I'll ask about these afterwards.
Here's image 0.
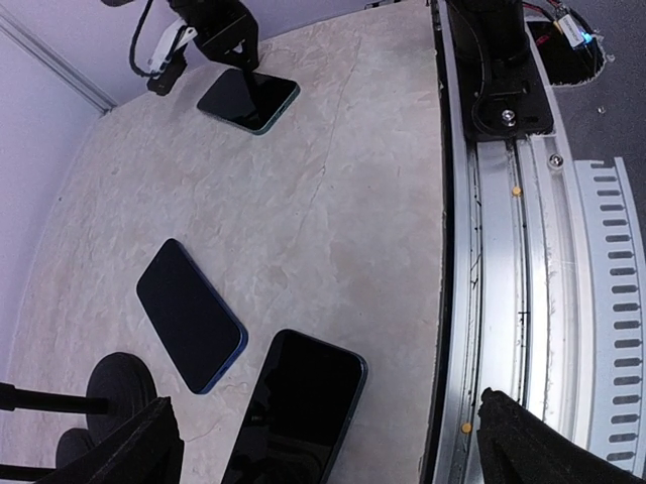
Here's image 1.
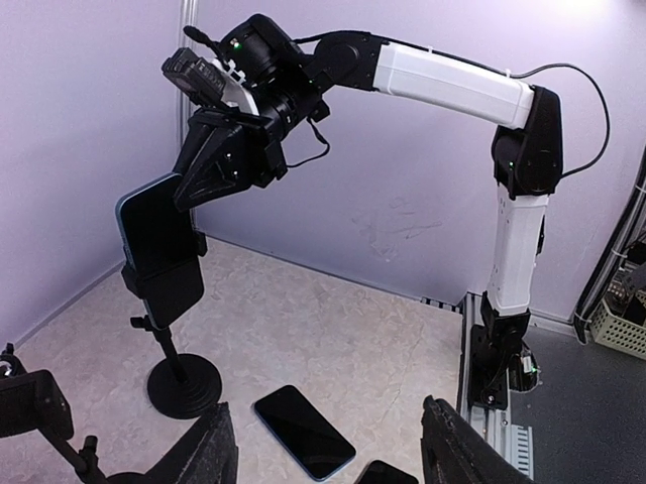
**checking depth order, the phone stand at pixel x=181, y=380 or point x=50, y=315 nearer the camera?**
the phone stand at pixel x=181, y=380

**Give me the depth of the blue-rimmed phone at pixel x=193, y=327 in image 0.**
0.28 meters

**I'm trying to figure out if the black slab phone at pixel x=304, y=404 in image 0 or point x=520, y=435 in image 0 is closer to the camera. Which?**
point x=520, y=435 in image 0

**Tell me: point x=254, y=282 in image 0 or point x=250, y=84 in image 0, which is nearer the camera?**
point x=254, y=282 in image 0

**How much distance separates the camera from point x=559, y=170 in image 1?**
0.35 meters

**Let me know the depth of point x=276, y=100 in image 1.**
0.33 meters

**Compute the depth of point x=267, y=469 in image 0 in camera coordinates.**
0.20 meters

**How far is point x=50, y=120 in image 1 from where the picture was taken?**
0.45 meters

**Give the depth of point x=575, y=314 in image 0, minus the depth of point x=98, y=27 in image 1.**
-0.30 meters

